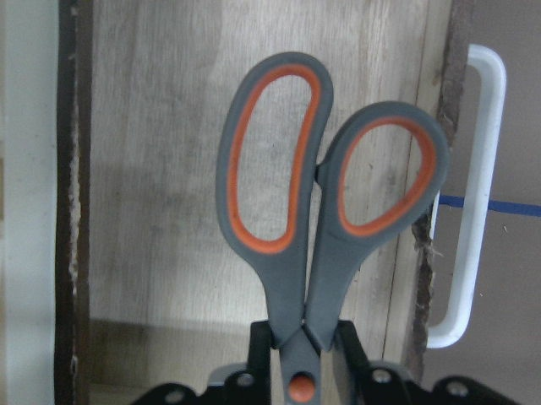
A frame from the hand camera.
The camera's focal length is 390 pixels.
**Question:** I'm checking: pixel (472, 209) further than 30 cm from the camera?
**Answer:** Nope

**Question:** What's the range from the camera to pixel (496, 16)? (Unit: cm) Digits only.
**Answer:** 33.9

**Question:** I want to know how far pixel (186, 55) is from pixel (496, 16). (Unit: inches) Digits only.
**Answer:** 10.9

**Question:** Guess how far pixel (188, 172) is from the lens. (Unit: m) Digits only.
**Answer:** 0.247

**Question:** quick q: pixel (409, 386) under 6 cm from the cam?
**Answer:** Nope

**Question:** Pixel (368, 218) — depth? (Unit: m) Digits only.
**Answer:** 0.249

